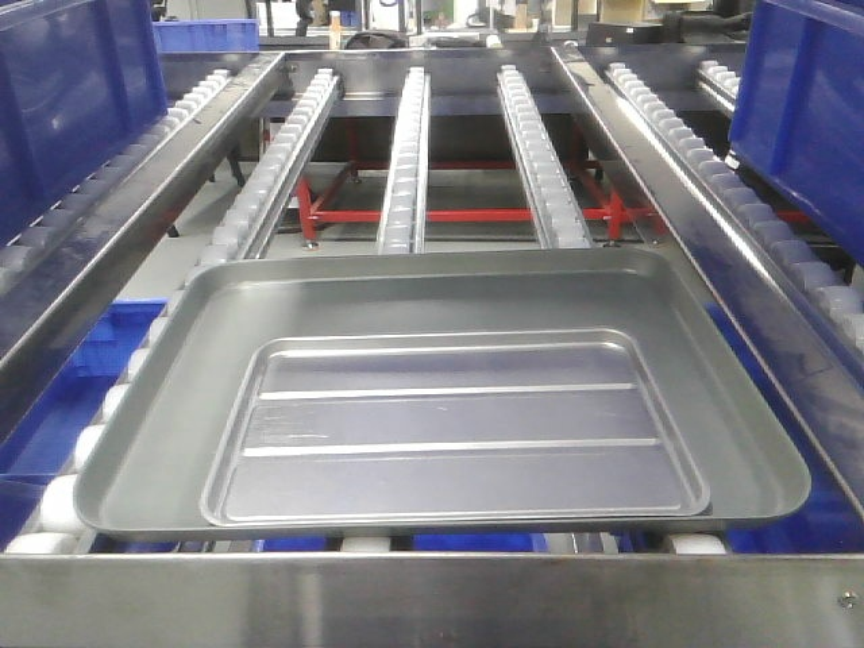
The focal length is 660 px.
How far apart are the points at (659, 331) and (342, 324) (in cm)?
21.1
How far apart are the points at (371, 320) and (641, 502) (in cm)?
21.6
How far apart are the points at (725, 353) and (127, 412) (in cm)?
34.2
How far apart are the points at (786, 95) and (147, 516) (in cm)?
61.0
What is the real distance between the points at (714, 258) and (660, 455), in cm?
20.3
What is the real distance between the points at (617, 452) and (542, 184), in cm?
39.3
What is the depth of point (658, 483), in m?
0.32
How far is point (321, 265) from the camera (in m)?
0.50
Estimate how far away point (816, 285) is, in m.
0.50
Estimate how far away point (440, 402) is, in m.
0.38
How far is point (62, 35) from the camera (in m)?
0.62
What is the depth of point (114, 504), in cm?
32.1
